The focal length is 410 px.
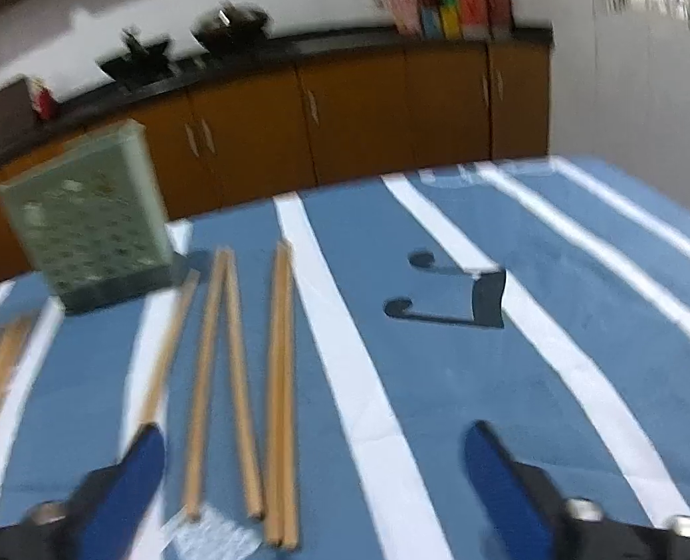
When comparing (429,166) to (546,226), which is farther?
(429,166)

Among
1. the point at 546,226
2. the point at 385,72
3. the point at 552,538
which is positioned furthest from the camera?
the point at 385,72

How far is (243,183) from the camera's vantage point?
4.813 feet

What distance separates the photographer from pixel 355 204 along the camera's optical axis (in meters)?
0.453

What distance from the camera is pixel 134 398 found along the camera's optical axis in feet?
0.774

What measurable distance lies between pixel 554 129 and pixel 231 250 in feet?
6.209

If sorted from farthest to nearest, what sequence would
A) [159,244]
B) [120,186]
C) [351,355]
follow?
[159,244]
[120,186]
[351,355]

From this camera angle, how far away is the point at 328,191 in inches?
19.20

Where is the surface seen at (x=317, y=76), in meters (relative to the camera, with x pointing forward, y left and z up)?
(1.351, 0.088, 0.741)

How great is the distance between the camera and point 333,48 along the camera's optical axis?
131.6cm

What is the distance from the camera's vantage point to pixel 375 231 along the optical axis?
39.3 cm

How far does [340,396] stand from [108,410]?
0.509 ft

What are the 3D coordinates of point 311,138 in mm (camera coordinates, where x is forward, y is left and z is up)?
(1465, 119, 532)

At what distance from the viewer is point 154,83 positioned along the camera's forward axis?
126.8cm

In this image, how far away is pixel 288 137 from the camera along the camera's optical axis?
1434mm

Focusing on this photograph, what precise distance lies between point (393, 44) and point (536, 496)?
1.606 metres

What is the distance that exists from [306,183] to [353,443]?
1434 millimetres

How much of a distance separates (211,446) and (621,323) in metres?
0.289

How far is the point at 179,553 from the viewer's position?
14.9 centimetres

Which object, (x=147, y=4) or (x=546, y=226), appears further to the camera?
(x=147, y=4)

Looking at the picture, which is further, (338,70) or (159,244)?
(338,70)

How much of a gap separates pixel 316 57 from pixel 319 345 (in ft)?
4.422

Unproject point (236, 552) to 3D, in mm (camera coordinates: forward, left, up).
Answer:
(151, 48, -123)
